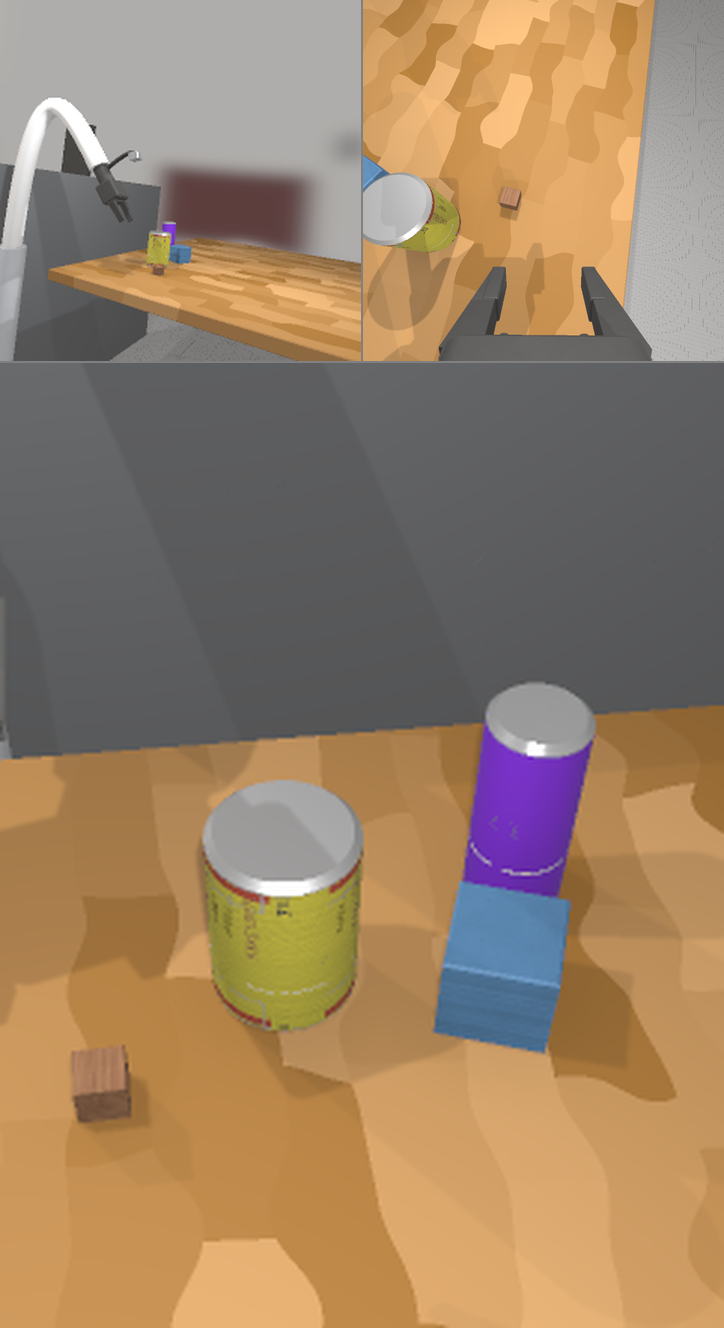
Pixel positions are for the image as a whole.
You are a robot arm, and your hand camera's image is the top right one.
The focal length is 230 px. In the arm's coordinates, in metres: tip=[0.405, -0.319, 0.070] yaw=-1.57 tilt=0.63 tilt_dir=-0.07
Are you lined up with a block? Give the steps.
Block: at (511, 198)
Going straight down, the gripper lands at: (537, 272)
Gap right in the image ~ -0.039 m
Gap up in the image ~ 0.097 m
Image right, in the arm's axes = (cos(yaw), sin(yaw)) = (cos(-1.57), sin(-1.57)) = (0.001, -1.000)
Image up, in the arm's axes = (-sin(yaw), cos(yaw)) = (1.000, 0.001)
Move = gap right * image right + gap up * image up = -0.039 * (0.001, -1.000) + 0.097 * (1.000, 0.001) = (0.097, 0.039) m
Goal = tip + move = (0.405, -0.319) + (0.097, 0.039) = (0.502, -0.280) m
Length of the move = sqrt(0.097**2 + 0.039**2) = 0.105 m
Lined up (within 0.02 m)? 0.105 >= 0.02, so no
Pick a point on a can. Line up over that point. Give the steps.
Can: at (405, 214)
Going straight down, the gripper lands at: (537, 272)
Gap right in the image ~ -0.130 m
Gap up in the image ~ 0.054 m
Image right, in the arm's axes = (cos(yaw), sin(yaw)) = (cos(-1.57), sin(-1.57)) = (0.001, -1.000)
Image up, in the arm's axes = (-sin(yaw), cos(yaw)) = (1.000, 0.001)
Move = gap right * image right + gap up * image up = -0.130 * (0.001, -1.000) + 0.054 * (1.000, 0.001) = (0.054, 0.130) m
Goal = tip + move = (0.405, -0.319) + (0.054, 0.130) = (0.459, -0.189) m
Length of the move = sqrt(0.054**2 + 0.130**2) = 0.141 m
Lined up before moving (within 0.02 m)? 0.141 >= 0.02, so no
